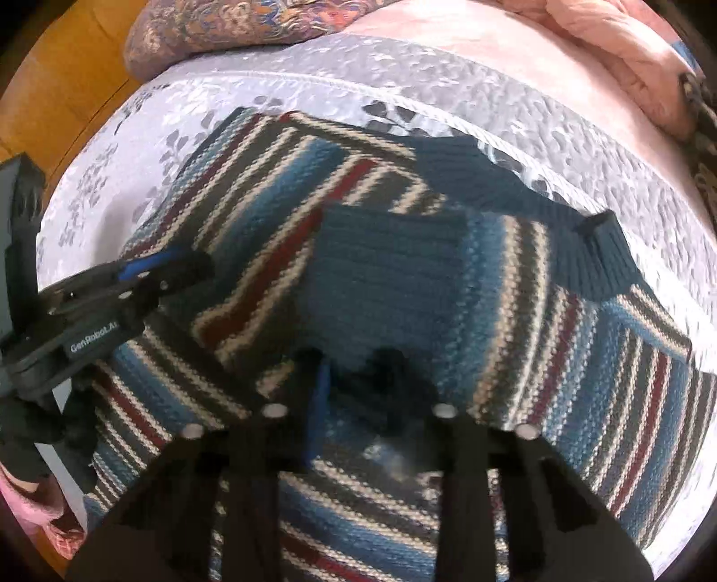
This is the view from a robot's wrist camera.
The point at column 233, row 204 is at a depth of 16.4 centimeters.
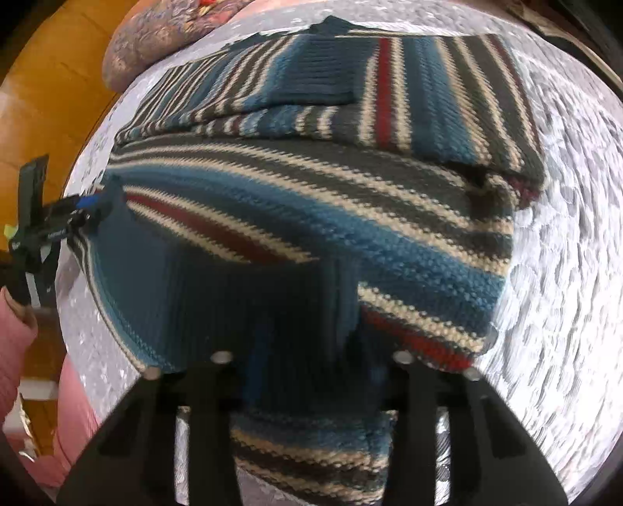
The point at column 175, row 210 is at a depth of 18.2 centimeters.
